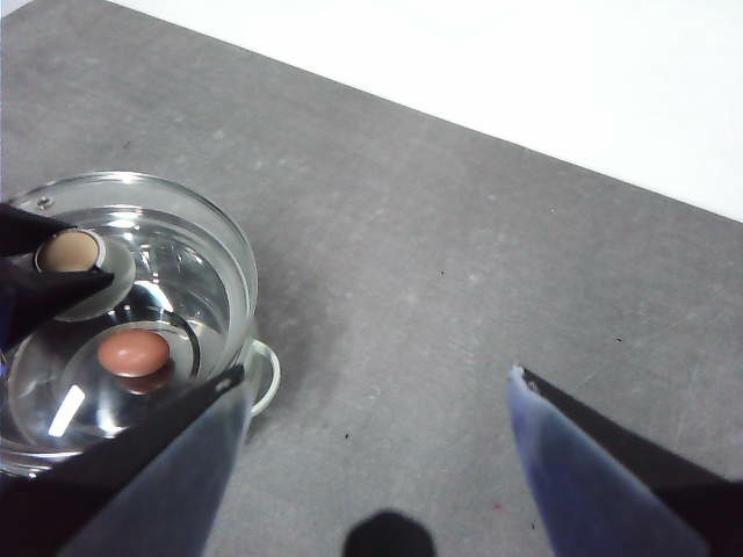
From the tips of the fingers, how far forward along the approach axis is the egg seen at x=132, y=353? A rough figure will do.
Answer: 0.27 meters.
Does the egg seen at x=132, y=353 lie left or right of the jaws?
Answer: Left.
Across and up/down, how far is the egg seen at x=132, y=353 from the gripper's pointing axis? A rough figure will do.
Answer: Left: 0.20 meters and down: 0.14 meters.
